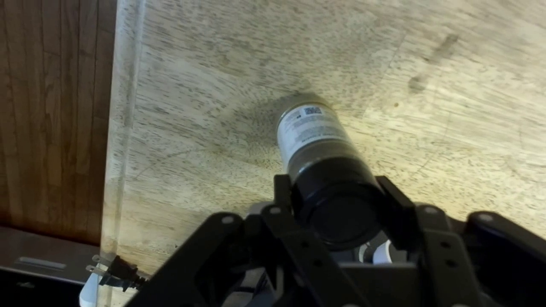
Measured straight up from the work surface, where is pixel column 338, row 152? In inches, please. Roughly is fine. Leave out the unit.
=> 3
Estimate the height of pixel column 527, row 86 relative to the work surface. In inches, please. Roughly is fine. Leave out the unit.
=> 0
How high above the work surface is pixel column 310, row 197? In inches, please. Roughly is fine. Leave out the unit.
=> 4
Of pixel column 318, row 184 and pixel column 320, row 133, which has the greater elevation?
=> pixel column 318, row 184
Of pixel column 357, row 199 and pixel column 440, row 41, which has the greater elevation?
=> pixel column 357, row 199
